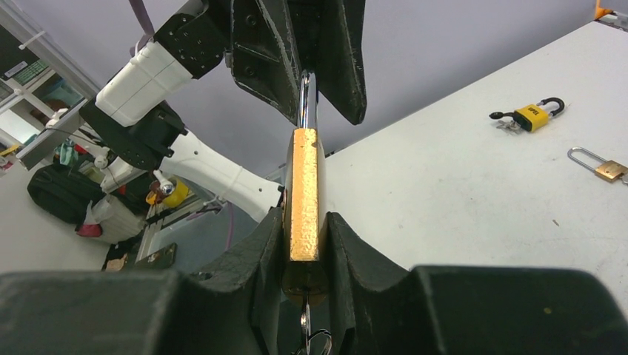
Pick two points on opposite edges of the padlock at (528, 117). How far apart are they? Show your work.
Actual size ≈ 5.1 cm
Endpoints: (526, 106), (532, 132)
Size in the image = sqrt((532 - 526)^2 + (132 - 106)^2) = 27 px
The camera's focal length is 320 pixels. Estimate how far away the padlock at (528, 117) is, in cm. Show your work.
Distance from the camera = focal length * actual size / size in the image = 320 * 5.1 / 27 = 60.4 cm
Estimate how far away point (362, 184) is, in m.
0.706
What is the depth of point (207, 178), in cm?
52.1
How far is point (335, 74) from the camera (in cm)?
18.8
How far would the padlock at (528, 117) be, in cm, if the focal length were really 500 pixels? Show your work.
Distance from the camera = focal length * actual size / size in the image = 500 * 5.1 / 27 = 94.4 cm
